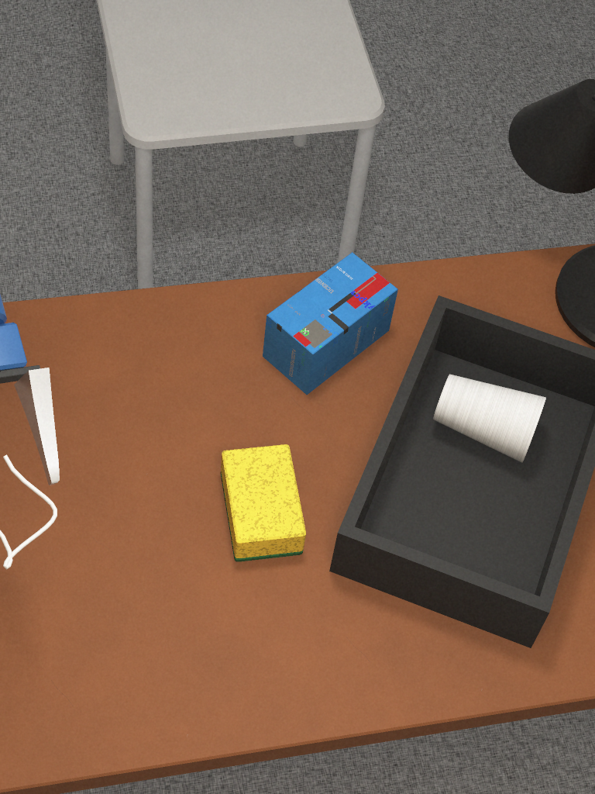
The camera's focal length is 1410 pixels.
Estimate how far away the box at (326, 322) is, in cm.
145.0
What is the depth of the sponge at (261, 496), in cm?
137.2
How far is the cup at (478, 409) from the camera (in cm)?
136.7
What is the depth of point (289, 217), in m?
2.806
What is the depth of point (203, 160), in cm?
287.4
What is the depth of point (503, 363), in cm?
146.3
